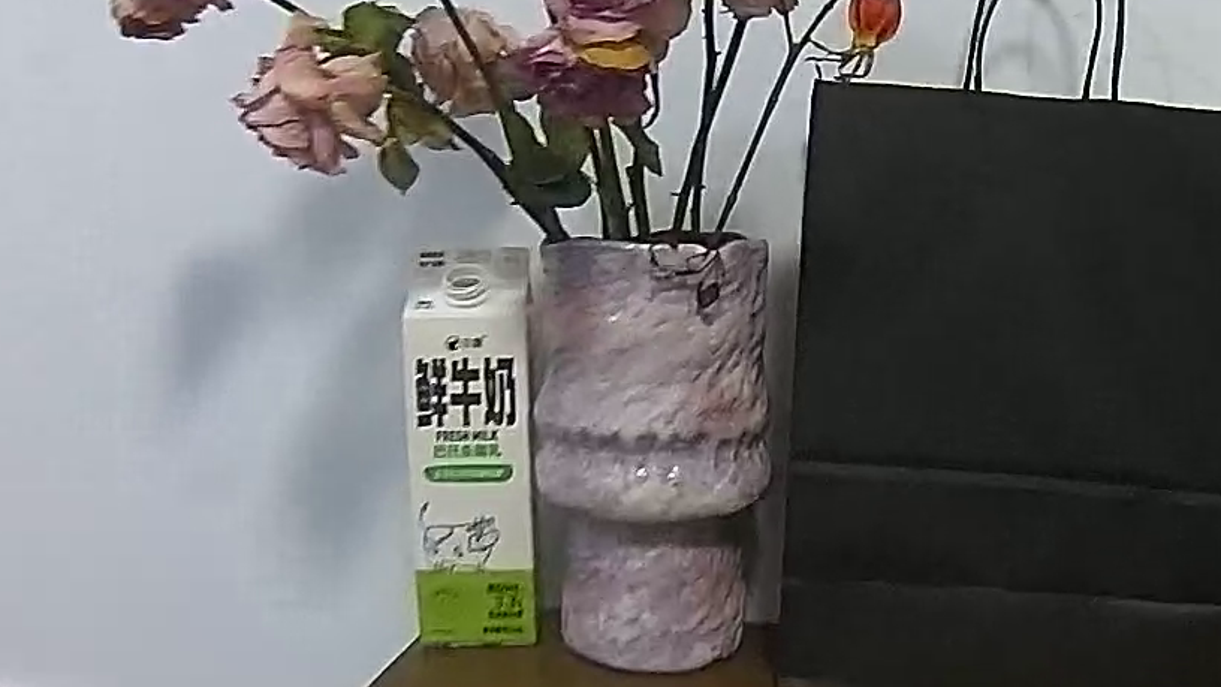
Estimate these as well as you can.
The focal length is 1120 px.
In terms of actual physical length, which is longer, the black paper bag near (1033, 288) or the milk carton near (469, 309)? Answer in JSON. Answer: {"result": "black paper bag"}
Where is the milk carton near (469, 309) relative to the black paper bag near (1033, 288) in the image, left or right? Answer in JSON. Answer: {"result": "left"}
